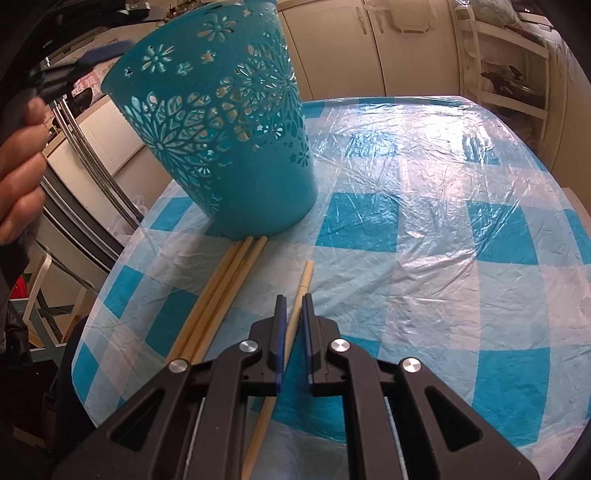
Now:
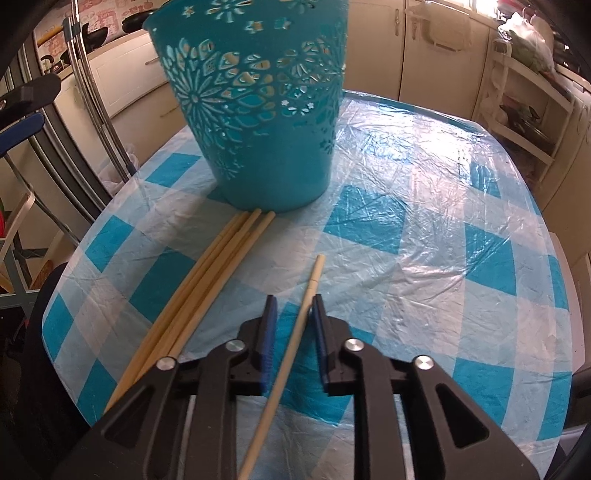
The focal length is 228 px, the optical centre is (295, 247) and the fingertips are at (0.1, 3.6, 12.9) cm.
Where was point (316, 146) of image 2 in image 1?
[286, 161]
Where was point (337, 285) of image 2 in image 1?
[334, 297]
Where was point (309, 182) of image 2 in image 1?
[293, 199]
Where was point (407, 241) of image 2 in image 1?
[404, 236]
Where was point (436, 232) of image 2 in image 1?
[435, 218]
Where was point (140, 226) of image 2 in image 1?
[149, 271]
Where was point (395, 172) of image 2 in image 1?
[383, 168]
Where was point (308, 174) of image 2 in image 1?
[290, 191]
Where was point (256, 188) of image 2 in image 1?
[243, 217]
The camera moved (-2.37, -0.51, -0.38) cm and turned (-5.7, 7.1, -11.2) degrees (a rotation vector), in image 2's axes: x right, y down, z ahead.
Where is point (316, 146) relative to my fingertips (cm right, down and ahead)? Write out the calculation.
Match in image 1: (286, 161)
Lens distortion: small
With the camera's turn undone = (286, 161) rotated by (5.7, -7.1, 11.2) degrees = (277, 130)
Parallax in x = 277 - 316 = -39 px
Pixels from centre = 277 - 295 = -18 px
Depth = (focal length * move right - pixels from centre * move ahead) / parallax = (228 * (-2.37) - (-18) * (-0.38)) / (-39) = (-540.36 - 6.84) / (-39) = -547.2 / (-39) = 14.0 cm
Right of the camera ~ 1.4 cm
Down from the camera ~ -6.8 cm
Offset = (right, down, depth) - fingertips = (1.4, -6.8, 14.0) - (0.1, 3.6, 12.9) = (1.3, -10.4, 1.1) cm
Between the fingers? no
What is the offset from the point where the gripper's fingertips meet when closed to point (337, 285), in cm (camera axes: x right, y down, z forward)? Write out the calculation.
Match in image 1: (334, 297)
Lens distortion: small
With the camera's turn undone = (334, 297) rotated by (5.7, -7.1, 11.2) degrees = (297, 277)
Parallax in x = 297 - 337 = -40 px
Pixels from centre = 297 - 295 = 2 px
Depth = (focal length * move right - pixels from centre * move ahead) / parallax = (228 * (-2.37) - 2 * (-0.38)) / (-40) = (-540.36 - (-0.76)) / (-40) = -539.6 / (-40) = 13.5 cm
Right of the camera = (x - centre x) * depth / focal length = (337 - 295) * 13.5 / 228 = 2.5 cm
Down from the camera = (y - centre y) * depth / focal length = (285 - 247) * 13.5 / 228 = 2.2 cm
Offset = (right, down, depth) - fingertips = (2.5, 2.2, 13.5) - (0.1, 3.6, 12.9) = (2.4, -1.4, 0.6) cm
Between the fingers? maybe
